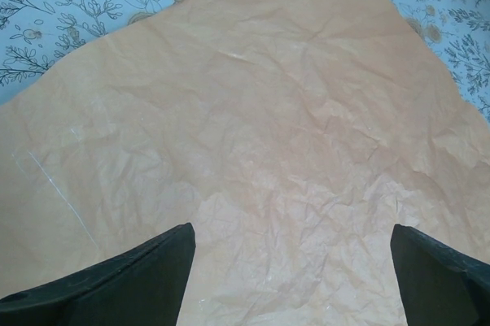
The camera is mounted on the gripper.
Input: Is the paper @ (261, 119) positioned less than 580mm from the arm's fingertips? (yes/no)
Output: yes
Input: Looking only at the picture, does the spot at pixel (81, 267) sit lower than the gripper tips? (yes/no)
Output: yes
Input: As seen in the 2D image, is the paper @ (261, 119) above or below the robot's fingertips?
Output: above
